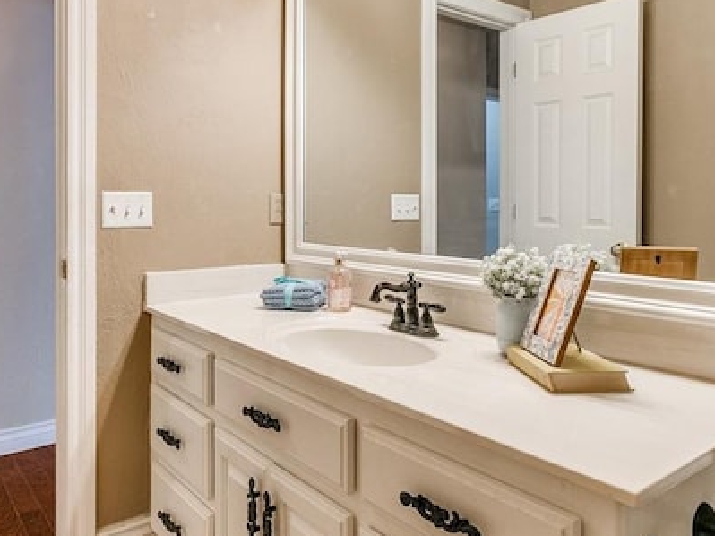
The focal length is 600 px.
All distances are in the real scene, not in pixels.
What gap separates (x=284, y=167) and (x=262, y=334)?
88 centimetres

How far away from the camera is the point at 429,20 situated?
1.75m

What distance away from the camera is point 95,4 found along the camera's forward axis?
166 centimetres

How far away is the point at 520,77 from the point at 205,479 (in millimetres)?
1302

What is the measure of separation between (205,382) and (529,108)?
1076mm

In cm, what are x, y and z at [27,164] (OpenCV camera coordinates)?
(-149, -47, 251)

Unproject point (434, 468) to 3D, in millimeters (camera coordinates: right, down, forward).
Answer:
(116, 313, 988)

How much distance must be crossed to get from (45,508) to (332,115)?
1779mm

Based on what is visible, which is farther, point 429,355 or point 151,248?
point 151,248

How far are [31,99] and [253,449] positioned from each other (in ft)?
6.63

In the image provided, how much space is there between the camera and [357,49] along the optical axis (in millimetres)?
1987

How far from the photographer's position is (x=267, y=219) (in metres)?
2.16

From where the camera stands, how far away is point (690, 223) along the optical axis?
125cm

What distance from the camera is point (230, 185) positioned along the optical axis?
80.2 inches

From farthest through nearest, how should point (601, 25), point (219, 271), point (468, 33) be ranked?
point (219, 271), point (468, 33), point (601, 25)

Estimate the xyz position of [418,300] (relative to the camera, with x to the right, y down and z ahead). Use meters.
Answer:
(0.17, 0.09, 1.74)

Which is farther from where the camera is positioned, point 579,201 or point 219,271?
point 219,271

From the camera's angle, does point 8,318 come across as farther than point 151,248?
Yes

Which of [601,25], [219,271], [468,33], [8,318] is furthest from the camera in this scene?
[8,318]

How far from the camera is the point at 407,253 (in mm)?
1850

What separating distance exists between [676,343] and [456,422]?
1.83 feet

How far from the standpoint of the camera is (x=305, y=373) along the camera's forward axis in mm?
1206

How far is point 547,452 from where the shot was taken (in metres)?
0.85
